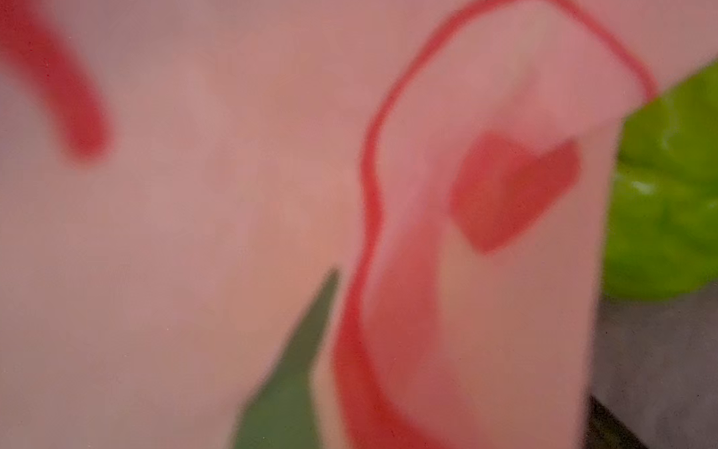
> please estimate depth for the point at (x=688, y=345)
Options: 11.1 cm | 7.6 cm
11.1 cm
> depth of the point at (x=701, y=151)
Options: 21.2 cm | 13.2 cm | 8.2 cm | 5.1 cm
8.2 cm
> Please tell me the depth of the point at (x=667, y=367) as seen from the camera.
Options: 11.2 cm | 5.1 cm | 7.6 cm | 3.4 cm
11.2 cm
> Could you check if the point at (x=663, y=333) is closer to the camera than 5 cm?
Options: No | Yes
No
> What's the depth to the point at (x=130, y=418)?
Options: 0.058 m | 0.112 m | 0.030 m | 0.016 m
0.112 m
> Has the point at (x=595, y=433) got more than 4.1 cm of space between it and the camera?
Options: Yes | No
Yes
